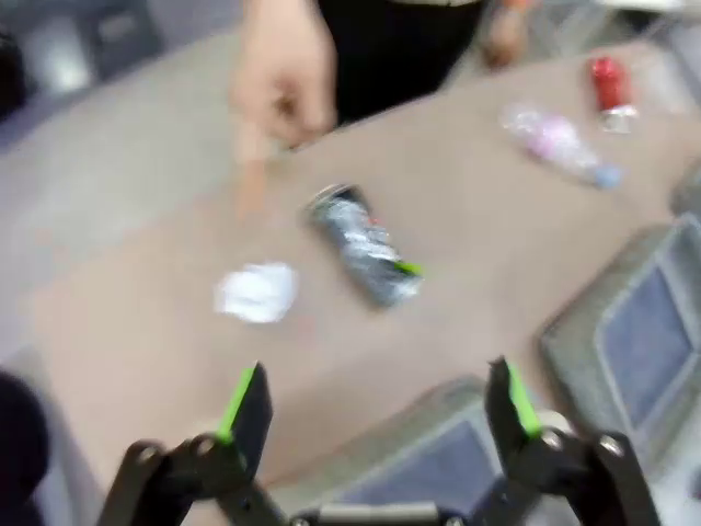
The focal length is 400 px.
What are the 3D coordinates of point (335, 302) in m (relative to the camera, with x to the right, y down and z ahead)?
(-0.017, 0.030, 0.367)

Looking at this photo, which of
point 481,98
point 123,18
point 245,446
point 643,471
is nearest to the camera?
point 245,446

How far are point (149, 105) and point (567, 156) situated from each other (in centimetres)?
154.7

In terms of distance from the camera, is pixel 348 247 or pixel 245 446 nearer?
pixel 245 446

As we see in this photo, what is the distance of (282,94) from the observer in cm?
29.9

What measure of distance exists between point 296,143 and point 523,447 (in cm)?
29.2

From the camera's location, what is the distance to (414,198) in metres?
0.40

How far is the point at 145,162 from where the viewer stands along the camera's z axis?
1312 mm

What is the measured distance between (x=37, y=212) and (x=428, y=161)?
5.081 ft

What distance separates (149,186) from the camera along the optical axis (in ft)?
4.24

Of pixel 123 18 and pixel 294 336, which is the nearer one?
pixel 294 336

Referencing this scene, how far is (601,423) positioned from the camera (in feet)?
1.02

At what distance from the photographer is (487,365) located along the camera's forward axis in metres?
0.37

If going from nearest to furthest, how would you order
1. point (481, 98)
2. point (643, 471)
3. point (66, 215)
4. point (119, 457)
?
point (119, 457) → point (643, 471) → point (481, 98) → point (66, 215)

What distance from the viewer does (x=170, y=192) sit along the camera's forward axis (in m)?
1.30

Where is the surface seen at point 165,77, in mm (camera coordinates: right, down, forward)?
(-803, -825, 1423)

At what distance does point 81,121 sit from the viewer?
4.333 ft

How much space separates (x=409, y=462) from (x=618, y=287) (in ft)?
0.87

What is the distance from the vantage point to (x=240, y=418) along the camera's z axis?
0.11 meters

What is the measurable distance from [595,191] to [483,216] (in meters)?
0.19

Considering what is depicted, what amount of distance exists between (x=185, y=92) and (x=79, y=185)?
22.39 inches

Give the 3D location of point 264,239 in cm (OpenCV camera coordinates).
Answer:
(-8.5, -3.0, 37.0)

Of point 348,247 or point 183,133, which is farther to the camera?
point 183,133
